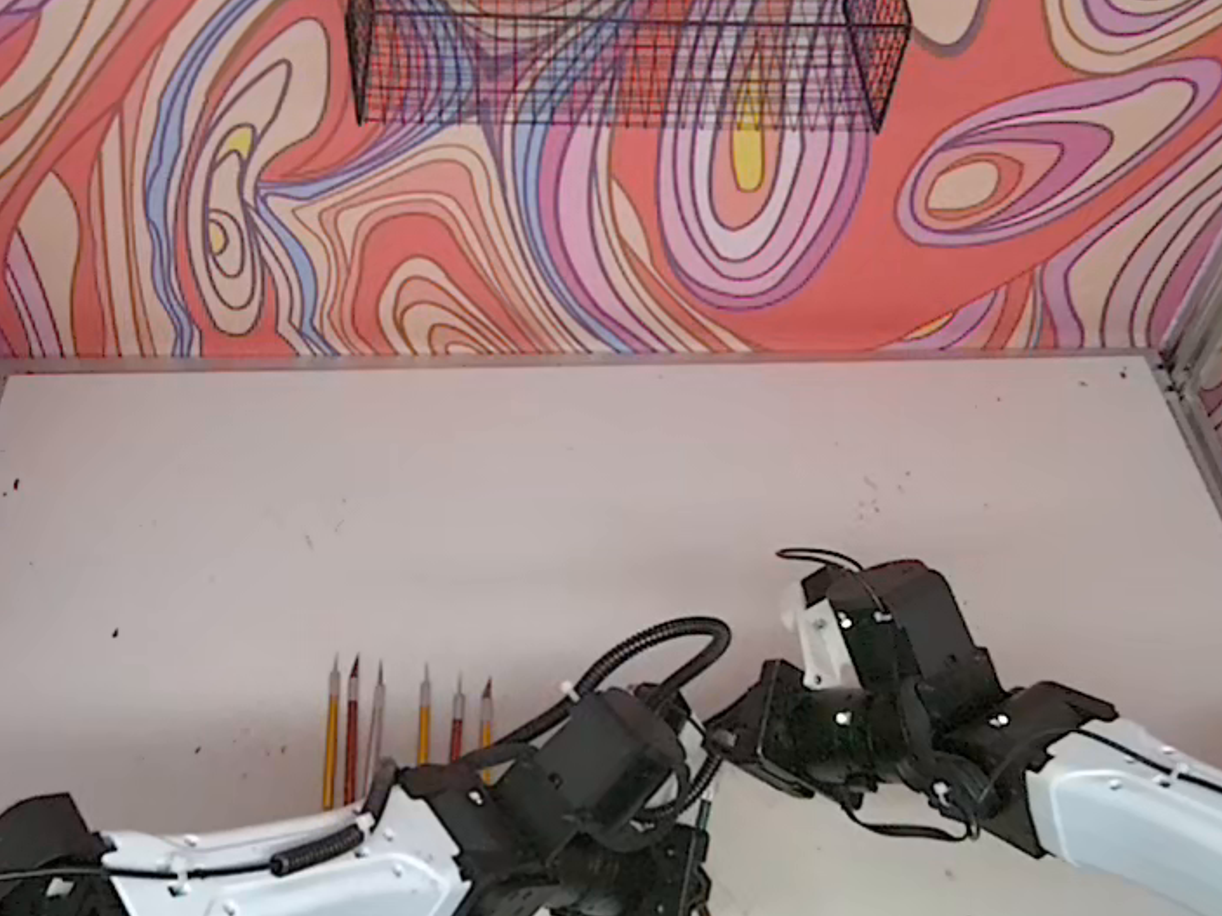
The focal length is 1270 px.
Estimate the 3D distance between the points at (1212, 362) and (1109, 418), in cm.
12.5
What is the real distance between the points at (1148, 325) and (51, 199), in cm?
104.6
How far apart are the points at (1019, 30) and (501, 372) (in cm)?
54.3
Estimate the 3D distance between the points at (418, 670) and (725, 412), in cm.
42.9
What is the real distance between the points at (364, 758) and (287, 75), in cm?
55.3
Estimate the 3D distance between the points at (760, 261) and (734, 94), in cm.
17.6
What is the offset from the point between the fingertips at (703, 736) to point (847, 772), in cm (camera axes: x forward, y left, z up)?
-11.9, -6.8, 0.2
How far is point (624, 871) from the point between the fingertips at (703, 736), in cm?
16.7
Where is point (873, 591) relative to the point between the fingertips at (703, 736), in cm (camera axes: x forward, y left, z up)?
-17.5, -6.8, 11.3
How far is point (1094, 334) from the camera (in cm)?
126.0
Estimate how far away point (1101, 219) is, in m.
1.161
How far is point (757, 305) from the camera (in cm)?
122.9
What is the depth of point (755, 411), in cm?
124.9
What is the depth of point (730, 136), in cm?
109.8
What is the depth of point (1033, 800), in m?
0.614
